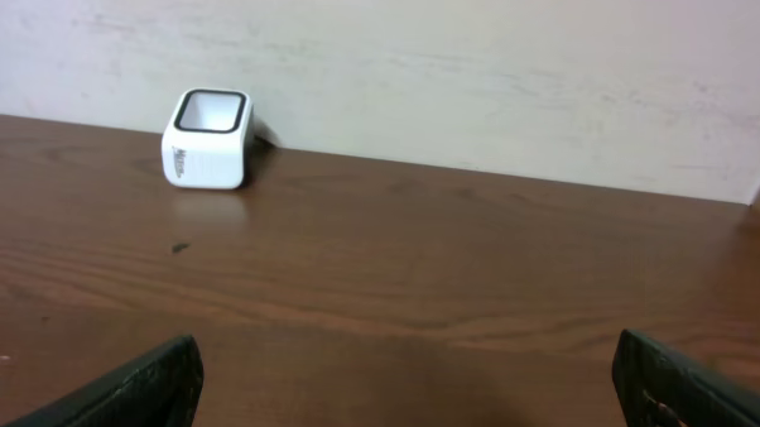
Taken left-right from the claw, the small white box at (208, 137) is located 217 mm left.
Along where the gripper points, the separation between its tips and the small white box is 380 mm.
